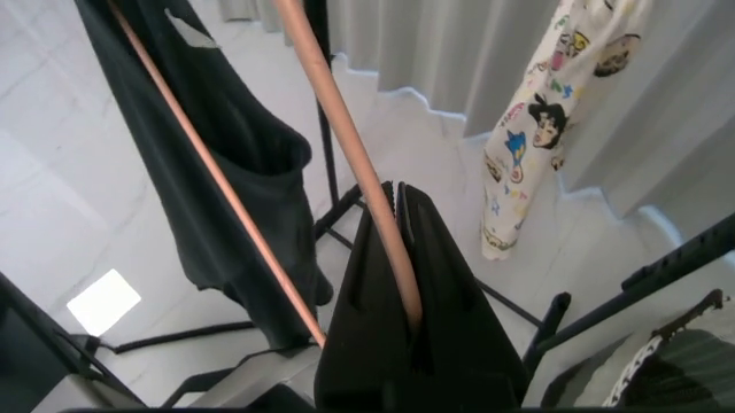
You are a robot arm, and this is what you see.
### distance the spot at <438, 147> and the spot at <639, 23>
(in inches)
42.4 in

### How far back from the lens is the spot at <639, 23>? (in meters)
0.283 m

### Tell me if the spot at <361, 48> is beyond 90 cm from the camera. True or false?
True

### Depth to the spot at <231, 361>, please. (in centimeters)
96.4 cm

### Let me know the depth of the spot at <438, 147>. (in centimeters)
135.5 cm

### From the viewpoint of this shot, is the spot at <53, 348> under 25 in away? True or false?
True

